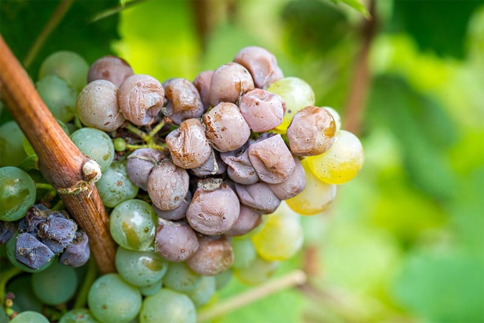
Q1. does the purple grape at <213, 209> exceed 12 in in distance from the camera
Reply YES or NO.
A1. NO

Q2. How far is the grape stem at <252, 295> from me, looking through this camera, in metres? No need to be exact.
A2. 0.24

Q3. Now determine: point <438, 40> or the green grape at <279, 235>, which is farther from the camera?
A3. point <438, 40>

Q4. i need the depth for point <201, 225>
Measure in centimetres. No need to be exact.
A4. 17

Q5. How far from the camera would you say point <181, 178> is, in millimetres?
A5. 167

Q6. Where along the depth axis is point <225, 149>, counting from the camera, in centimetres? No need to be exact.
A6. 17

